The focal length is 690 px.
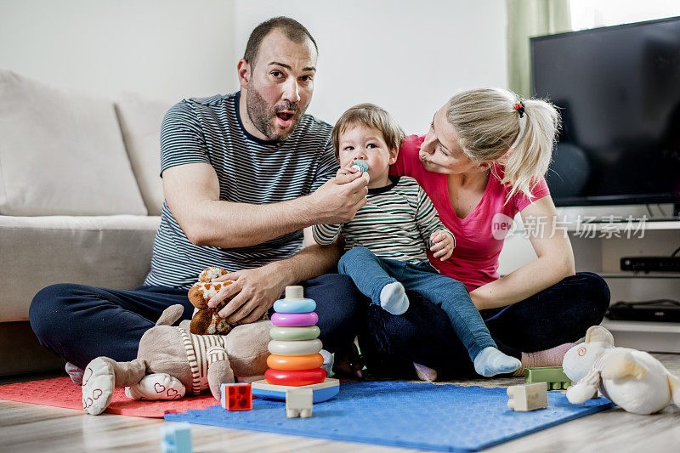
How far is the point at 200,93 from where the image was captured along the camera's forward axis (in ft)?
12.1

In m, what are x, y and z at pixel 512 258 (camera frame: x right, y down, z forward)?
(0.76, 0.14, 3.07)

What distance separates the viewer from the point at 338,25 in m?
3.65

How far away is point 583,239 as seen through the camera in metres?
2.69

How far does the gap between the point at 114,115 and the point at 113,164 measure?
271 mm

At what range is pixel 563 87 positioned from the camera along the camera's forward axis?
2721mm

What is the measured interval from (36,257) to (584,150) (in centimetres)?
197

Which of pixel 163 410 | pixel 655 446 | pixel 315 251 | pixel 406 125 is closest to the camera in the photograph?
pixel 655 446

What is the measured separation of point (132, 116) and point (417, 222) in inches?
58.4

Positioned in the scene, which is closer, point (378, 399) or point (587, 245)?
point (378, 399)

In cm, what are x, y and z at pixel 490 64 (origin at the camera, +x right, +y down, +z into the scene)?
(68, -73, 312)

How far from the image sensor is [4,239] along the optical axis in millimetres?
1784

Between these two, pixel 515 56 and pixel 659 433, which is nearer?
pixel 659 433

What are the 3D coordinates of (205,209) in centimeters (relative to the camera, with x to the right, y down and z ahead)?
(-30, -4, 156)

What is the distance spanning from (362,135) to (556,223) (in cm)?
52

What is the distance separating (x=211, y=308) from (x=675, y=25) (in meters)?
2.01

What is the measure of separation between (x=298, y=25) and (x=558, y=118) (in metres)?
1.28

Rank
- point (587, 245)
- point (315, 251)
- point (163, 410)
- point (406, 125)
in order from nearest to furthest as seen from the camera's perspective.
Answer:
point (163, 410)
point (315, 251)
point (587, 245)
point (406, 125)

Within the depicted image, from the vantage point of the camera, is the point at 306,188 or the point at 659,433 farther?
the point at 306,188

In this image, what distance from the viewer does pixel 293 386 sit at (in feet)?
4.34

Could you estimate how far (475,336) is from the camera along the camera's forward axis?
144 cm

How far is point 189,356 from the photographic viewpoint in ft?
4.60

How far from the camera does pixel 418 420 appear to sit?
1167 mm
